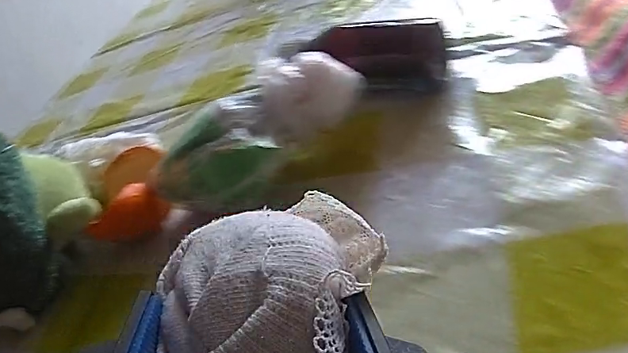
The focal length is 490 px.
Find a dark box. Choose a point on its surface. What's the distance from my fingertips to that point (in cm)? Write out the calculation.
Where the fingertips would meet: pixel (252, 320), depth ≈ 12.9 cm
Dark box: pixel (392, 48), depth ≈ 27.1 cm
Forward = object depth - fingertip depth = 27.1 - 12.9 = 14.2 cm
Right of the fingertips ≈ 8.3 cm
Down from the fingertips ≈ -11.7 cm
Straight-line distance = √(forward² + right² + down²) = √(14.2² + 8.3² + (-11.7)²) = 20.2 cm
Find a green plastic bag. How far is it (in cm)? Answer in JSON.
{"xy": [236, 159], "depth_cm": 22.8}
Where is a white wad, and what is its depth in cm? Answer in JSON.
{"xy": [308, 88], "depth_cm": 24.0}
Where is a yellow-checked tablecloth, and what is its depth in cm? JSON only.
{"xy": [578, 286], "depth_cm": 14.7}
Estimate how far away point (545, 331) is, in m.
0.141
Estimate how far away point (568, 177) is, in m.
0.184
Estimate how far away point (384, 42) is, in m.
0.273
